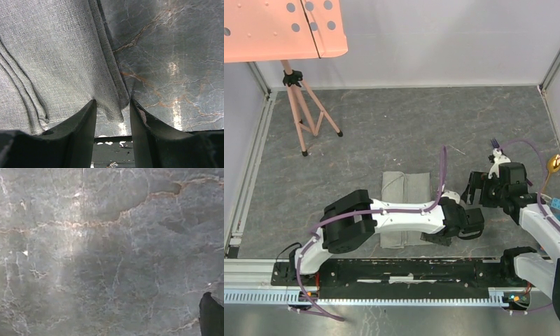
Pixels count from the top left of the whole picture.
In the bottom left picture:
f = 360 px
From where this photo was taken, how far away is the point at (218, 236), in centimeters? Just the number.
15.7
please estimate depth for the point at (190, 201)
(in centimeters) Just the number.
15.8
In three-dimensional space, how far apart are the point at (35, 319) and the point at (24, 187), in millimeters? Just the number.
70
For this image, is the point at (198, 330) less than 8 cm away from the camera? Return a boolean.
false
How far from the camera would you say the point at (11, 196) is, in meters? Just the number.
0.183
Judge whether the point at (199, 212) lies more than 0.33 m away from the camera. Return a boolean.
false
